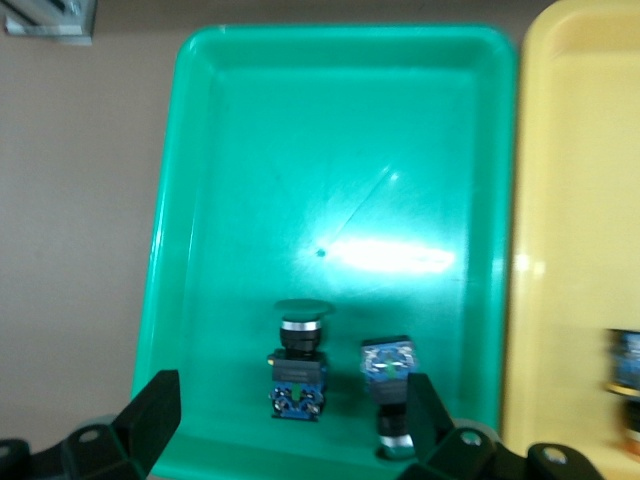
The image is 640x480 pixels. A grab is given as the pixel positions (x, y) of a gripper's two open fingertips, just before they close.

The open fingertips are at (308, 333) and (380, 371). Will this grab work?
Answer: No

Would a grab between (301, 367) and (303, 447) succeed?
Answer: No

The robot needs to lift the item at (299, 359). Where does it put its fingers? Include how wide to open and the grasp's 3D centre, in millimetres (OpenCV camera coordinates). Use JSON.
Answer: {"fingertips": [[261, 357], [342, 357]], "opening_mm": 59, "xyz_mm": [-15, 83, 278]}

